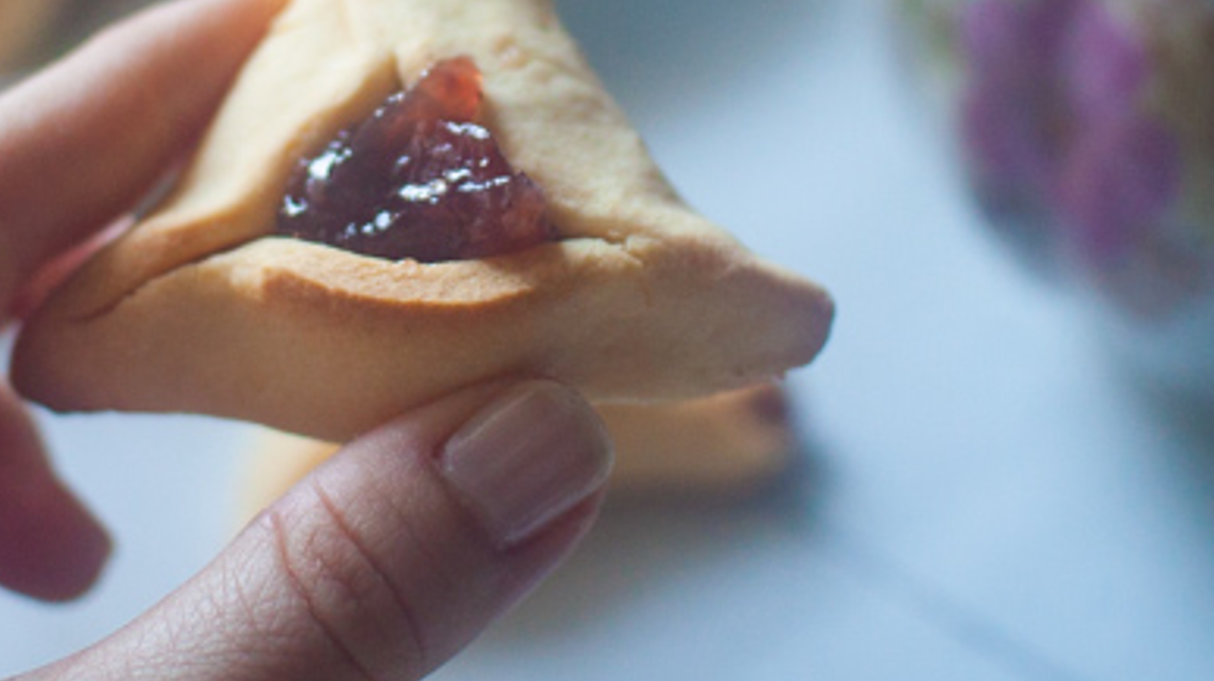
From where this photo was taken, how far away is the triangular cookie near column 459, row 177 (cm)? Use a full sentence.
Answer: The distance between the lens and the triangular cookie near column 459, row 177 is 28.1 centimetres.
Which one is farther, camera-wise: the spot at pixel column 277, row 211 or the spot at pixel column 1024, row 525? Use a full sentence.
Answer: For the spot at pixel column 277, row 211 versus the spot at pixel column 1024, row 525, the deeper object is the spot at pixel column 1024, row 525.
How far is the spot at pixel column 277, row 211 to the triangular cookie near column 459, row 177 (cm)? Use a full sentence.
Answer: The distance from the spot at pixel column 277, row 211 to the triangular cookie near column 459, row 177 is 2.0 centimetres.
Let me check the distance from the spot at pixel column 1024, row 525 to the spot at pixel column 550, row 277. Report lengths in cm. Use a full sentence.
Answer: The estimated distance from the spot at pixel column 550, row 277 to the spot at pixel column 1024, row 525 is 14.5 centimetres.
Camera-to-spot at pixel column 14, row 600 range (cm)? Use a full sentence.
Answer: The camera's distance to the spot at pixel column 14, row 600 comes out to 31.3 centimetres.
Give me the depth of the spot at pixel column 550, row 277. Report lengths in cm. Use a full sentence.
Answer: The spot at pixel column 550, row 277 appears at a camera distance of 27.4 centimetres.
